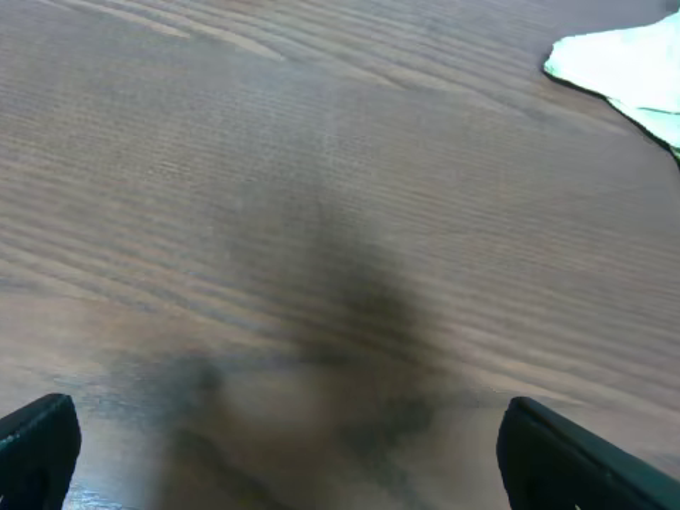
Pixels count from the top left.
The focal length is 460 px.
the cloth seen at <656, 65> separation from fingertips (cm) = 40
